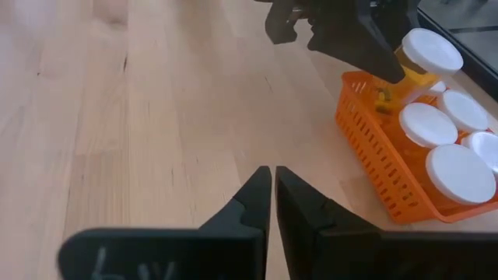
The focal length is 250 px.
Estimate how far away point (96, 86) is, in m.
0.270
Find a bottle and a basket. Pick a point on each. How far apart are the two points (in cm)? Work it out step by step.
Bottle: pixel (429, 57), depth ≈ 18.8 cm
Basket: pixel (414, 204), depth ≈ 19.8 cm
Difference in the image plane ≈ 11.3 cm
Depth difference = 19.8 - 18.8 = 1.0 cm
Distance = sqrt(difference in the image plane^2 + depth difference^2) = sqrt(11.3^2 + 1.0^2) = 11.3 cm
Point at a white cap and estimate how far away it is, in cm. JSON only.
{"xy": [461, 174], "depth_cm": 18.4}
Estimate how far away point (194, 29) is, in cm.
35.4
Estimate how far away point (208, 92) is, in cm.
28.6
